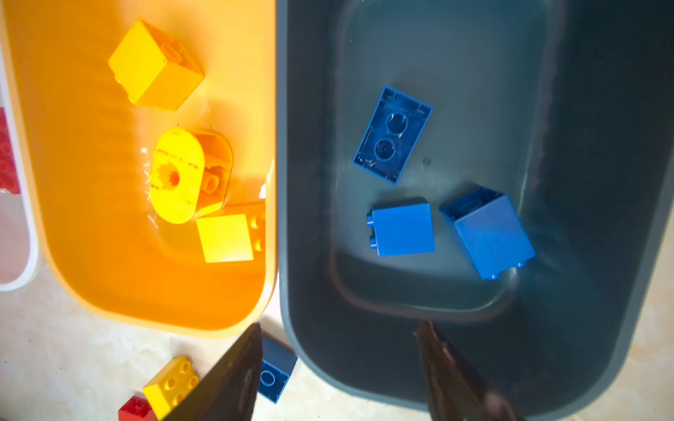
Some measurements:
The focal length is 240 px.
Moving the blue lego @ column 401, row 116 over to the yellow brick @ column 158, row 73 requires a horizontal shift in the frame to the left.
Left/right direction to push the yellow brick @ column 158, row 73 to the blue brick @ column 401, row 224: right.
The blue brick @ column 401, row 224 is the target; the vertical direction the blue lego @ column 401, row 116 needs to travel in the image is down.
